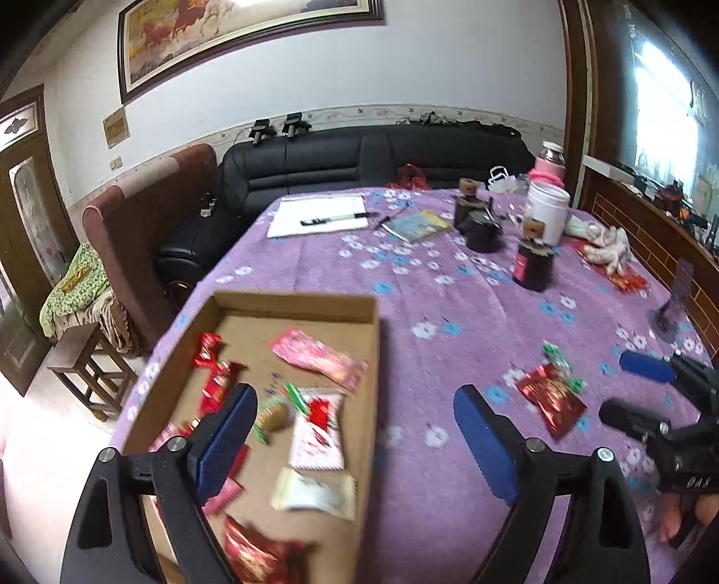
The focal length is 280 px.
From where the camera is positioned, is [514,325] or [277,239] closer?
[514,325]

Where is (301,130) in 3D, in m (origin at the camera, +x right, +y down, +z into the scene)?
(-0.308, -1.025, 1.309)

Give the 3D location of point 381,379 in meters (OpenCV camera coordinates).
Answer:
(0.025, 0.065, 0.254)

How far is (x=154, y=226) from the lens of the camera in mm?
1026

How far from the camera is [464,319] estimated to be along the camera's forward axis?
0.986ft

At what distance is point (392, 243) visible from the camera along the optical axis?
44.4cm

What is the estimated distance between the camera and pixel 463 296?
0.327m

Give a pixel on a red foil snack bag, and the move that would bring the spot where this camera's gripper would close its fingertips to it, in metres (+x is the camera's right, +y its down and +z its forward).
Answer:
(551, 399), offset (0.179, 0.046, 0.065)

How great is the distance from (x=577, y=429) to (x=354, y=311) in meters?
0.268

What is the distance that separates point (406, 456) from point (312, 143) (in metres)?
1.478

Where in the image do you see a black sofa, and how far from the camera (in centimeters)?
[359, 157], 125.9 centimeters

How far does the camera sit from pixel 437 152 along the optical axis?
1.236 metres

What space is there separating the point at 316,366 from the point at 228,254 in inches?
12.54

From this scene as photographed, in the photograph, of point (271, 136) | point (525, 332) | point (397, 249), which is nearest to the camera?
point (525, 332)

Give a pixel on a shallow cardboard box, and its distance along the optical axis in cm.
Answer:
(297, 299), 29.9 cm

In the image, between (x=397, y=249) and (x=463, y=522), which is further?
(x=397, y=249)

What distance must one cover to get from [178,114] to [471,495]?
223.1cm

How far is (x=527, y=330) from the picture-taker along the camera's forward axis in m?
0.279

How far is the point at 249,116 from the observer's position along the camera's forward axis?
1.300 meters

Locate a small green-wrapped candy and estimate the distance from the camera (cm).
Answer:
[557,354], 23.3 cm

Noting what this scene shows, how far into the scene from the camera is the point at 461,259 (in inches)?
15.47
